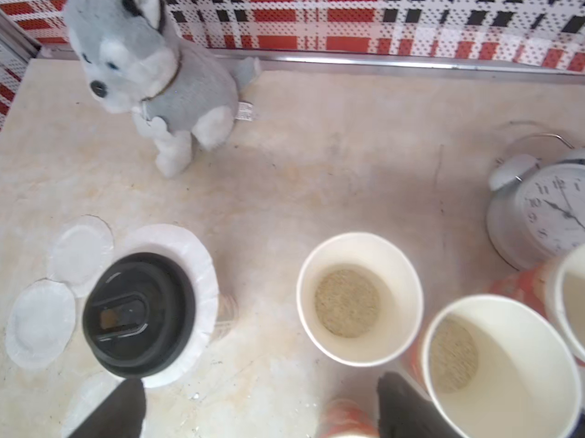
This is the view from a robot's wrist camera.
Operator: In this picture, how far from the camera is the silver alarm clock?
Robot: 31.9 centimetres
Operator: I'm aiming for the silver alarm clock: left or right from here?
Robot: right
